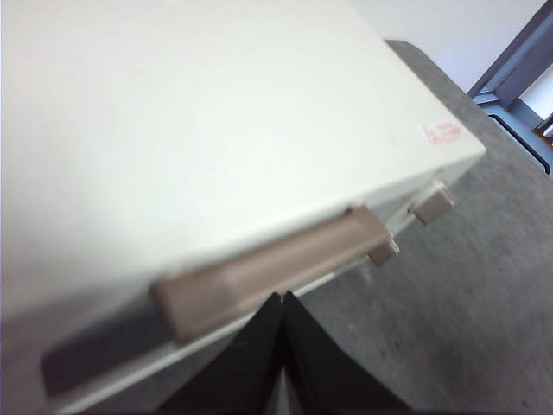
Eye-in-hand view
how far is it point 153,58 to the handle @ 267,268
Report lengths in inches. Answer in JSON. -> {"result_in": 5.3}
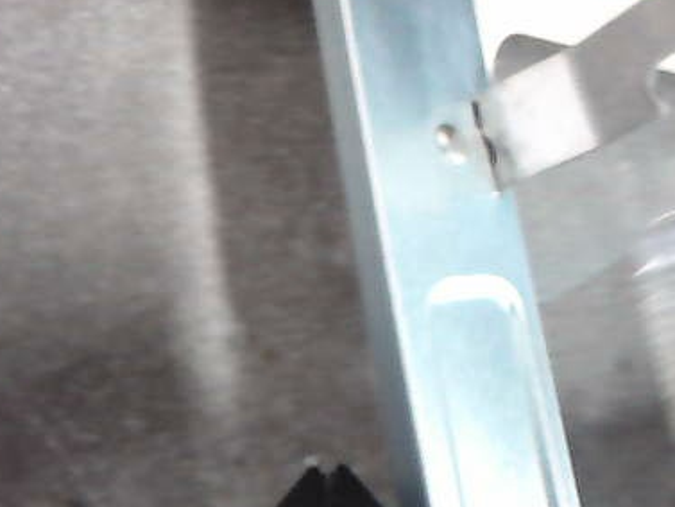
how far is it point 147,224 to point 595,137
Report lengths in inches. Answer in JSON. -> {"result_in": 2.9}
